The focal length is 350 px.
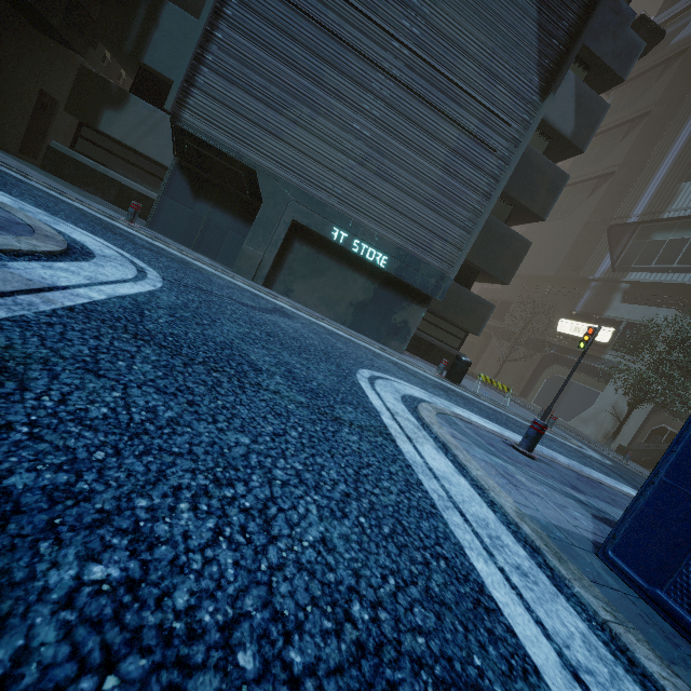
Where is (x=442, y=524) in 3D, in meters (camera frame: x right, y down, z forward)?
(0.59, 1.09, 2.10)

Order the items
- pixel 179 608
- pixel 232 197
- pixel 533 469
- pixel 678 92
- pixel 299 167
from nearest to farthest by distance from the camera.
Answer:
pixel 179 608
pixel 533 469
pixel 299 167
pixel 232 197
pixel 678 92

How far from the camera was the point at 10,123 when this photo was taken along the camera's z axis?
39.9 feet

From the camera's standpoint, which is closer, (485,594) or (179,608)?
(179,608)

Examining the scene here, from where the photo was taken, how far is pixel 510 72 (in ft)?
33.2

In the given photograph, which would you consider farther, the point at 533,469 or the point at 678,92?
the point at 678,92

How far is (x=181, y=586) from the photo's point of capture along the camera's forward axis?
100 centimetres

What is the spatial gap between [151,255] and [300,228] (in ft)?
16.6

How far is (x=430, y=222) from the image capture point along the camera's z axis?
10.7 metres

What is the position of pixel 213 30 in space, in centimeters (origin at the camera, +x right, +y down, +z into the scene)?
(-334, -796, 873)

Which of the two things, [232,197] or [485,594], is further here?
[232,197]

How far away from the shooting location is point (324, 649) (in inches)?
40.4

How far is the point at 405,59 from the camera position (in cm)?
960

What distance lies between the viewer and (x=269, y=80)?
917 cm

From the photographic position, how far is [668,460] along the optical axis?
2.70 meters

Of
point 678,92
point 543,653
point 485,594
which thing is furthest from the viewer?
point 678,92

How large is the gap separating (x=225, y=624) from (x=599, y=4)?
15.9 metres

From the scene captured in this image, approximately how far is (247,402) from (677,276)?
32166 millimetres

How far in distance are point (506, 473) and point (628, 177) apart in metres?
39.9

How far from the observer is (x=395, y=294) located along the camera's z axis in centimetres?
1132

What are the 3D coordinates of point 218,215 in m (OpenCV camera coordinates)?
(-3.84, -3.93, 10.45)

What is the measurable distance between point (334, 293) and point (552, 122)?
1143 cm

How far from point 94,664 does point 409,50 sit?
12714mm
